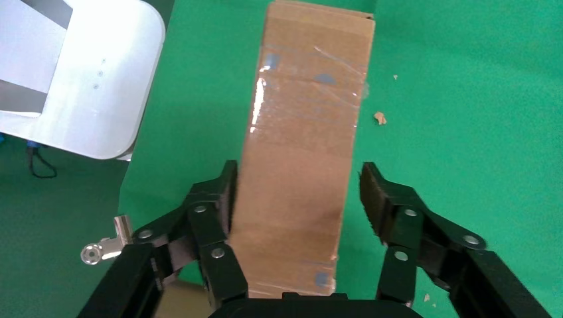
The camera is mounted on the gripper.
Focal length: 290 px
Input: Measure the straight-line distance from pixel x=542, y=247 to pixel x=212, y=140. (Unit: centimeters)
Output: 43.7 cm
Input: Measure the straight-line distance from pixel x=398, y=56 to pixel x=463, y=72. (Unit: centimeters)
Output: 8.4 cm
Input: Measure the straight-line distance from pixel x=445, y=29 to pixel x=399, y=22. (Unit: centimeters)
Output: 5.9 cm
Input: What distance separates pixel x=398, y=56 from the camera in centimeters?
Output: 37.2 cm
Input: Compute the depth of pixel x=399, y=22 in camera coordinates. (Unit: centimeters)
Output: 37.6 cm
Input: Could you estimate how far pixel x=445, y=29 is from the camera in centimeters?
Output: 37.2 cm
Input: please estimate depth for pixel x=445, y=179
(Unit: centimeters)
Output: 36.2 cm
